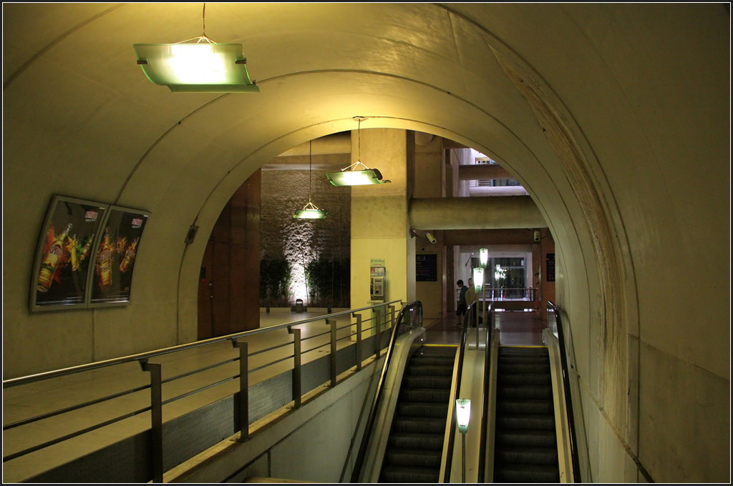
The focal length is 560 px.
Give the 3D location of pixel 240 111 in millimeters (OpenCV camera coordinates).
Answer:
(-1734, -1813, 7750)

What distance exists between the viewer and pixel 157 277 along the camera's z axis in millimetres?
8914

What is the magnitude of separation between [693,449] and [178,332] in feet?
27.2

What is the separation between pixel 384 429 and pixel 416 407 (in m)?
0.83

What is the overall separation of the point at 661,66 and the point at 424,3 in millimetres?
2662

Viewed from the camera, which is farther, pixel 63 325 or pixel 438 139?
pixel 438 139

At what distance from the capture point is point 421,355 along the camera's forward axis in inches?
431

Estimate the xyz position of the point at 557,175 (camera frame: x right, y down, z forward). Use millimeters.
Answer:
(2077, -734, 6125)

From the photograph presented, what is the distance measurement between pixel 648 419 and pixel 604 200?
1.52 meters

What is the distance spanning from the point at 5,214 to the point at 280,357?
12.9ft

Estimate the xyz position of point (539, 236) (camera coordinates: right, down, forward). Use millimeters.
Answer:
(4880, -172, 15938)

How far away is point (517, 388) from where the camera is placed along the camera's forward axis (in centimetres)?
923

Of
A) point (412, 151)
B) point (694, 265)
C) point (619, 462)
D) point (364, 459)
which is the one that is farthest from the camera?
point (412, 151)

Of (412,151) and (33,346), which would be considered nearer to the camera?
(33,346)

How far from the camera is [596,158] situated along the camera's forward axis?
382 centimetres

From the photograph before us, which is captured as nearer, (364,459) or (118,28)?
(118,28)

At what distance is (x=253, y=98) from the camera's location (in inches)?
296

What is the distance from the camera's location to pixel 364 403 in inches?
362

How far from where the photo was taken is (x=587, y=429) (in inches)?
269

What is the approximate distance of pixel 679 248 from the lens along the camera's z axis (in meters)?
2.62

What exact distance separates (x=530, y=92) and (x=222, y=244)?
324 inches

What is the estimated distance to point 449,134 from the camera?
31.7 feet

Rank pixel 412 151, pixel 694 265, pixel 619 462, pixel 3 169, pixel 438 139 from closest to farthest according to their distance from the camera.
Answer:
pixel 694 265 < pixel 619 462 < pixel 3 169 < pixel 412 151 < pixel 438 139
